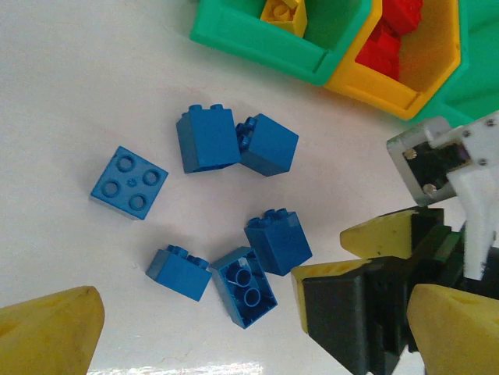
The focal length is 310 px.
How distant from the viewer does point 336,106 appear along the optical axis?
311 mm

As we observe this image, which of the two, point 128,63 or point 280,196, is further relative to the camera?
point 280,196

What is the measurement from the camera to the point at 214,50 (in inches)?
9.80

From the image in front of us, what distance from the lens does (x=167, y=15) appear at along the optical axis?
23.3 centimetres

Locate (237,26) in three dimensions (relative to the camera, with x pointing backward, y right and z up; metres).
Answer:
(-0.214, -0.009, 0.113)

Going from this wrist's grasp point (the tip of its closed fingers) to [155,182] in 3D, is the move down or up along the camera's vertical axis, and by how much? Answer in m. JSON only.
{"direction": "up", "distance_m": 0.038}

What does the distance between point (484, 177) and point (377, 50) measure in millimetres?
224

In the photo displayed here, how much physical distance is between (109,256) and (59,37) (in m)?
0.144

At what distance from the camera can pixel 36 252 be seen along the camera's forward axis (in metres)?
0.178

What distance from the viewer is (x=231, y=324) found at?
233mm

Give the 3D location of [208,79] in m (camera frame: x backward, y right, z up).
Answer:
(-0.244, -0.033, 0.085)

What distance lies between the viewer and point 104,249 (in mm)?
196

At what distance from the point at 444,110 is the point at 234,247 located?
0.882 ft

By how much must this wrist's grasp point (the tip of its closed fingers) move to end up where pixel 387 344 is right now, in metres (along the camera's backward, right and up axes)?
(-0.060, 0.068, -0.045)

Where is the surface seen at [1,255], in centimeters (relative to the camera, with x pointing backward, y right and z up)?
(-17.0, -14.0, -3.9)

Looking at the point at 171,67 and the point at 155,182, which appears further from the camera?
the point at 171,67

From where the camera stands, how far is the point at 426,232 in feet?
0.693

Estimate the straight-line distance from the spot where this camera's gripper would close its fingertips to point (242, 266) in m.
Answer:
0.135

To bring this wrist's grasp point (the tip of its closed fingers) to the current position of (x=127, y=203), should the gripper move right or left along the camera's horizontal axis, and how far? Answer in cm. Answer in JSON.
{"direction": "left", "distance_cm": 6.9}

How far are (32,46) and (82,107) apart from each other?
44 millimetres

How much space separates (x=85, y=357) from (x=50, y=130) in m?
0.152

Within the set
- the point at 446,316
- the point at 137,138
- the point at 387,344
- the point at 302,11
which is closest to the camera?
the point at 446,316

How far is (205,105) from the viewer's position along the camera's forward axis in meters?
0.241

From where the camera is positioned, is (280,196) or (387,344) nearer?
(387,344)

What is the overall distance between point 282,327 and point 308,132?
0.572 ft

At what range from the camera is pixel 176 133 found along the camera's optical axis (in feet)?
0.745

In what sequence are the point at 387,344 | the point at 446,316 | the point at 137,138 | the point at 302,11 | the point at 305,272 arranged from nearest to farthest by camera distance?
1. the point at 446,316
2. the point at 387,344
3. the point at 305,272
4. the point at 137,138
5. the point at 302,11
